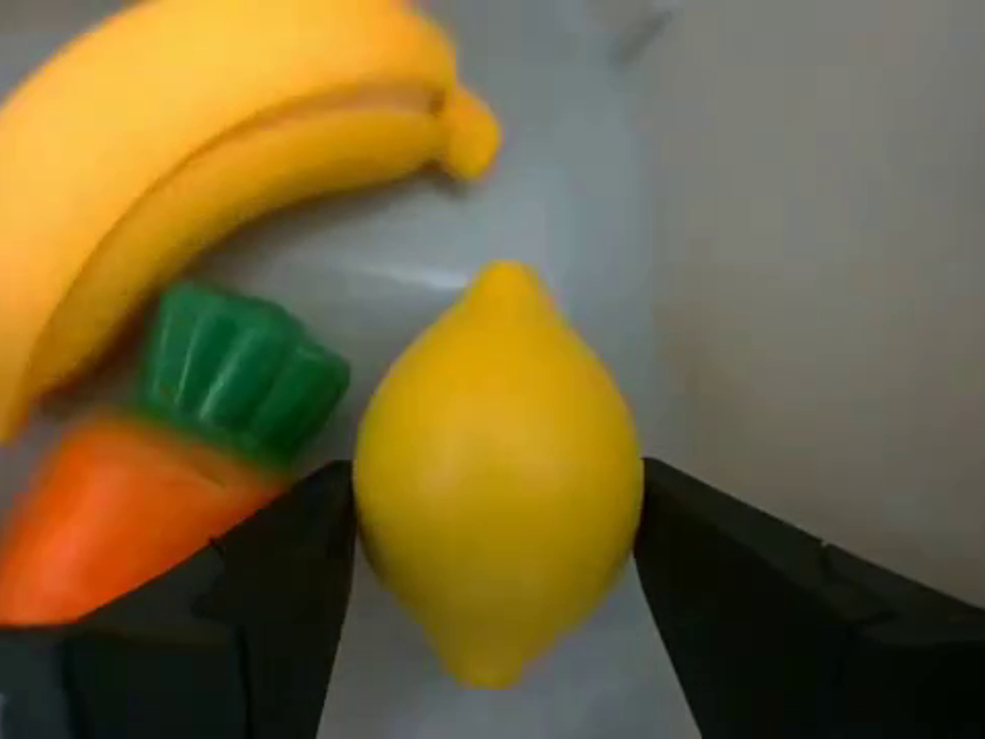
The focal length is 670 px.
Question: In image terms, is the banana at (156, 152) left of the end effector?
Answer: Yes

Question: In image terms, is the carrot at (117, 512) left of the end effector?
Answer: Yes

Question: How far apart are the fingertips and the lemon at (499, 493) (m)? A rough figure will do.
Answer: 0.03 meters

